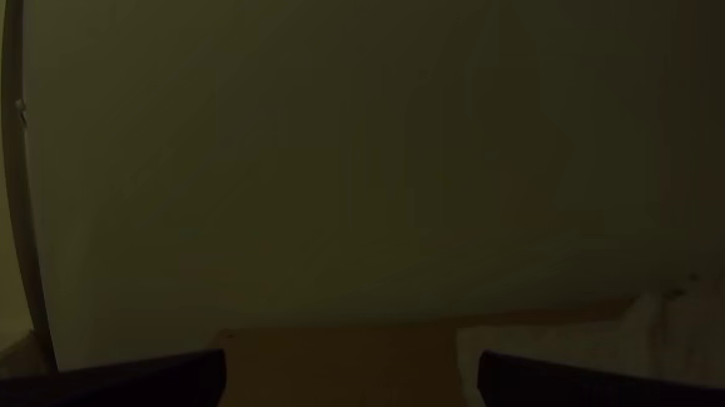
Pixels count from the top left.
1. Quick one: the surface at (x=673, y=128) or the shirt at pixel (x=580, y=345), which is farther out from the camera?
surface at (x=673, y=128)
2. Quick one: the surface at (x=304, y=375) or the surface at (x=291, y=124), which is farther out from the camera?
surface at (x=291, y=124)
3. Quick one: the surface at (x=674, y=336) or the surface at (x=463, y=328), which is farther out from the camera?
surface at (x=463, y=328)
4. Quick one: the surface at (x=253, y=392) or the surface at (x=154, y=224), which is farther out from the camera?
surface at (x=154, y=224)
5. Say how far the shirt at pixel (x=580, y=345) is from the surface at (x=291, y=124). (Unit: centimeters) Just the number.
44.0
